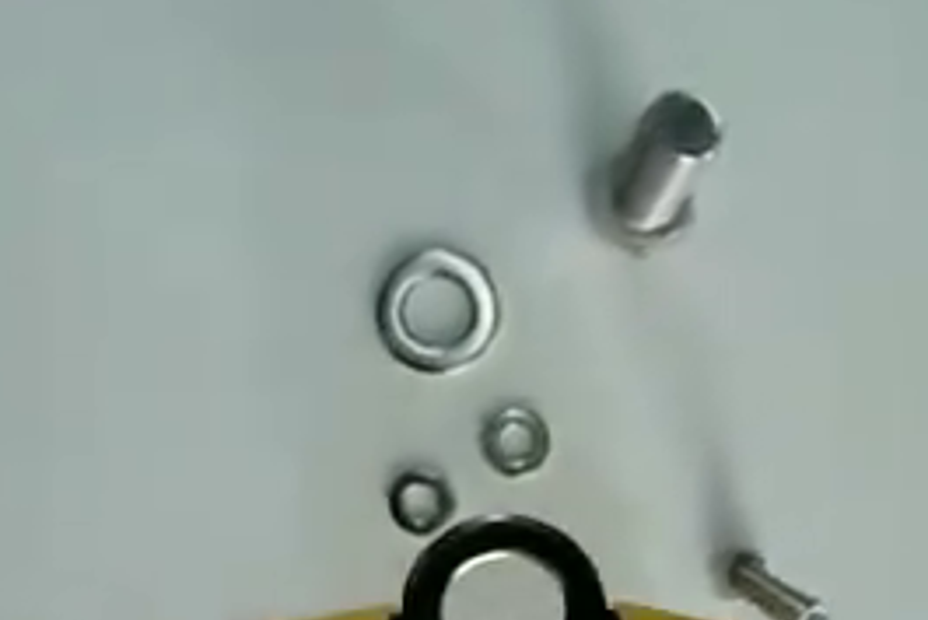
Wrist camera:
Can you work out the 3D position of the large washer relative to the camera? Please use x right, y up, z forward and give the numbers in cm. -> (-1.1, -0.5, 22.4)
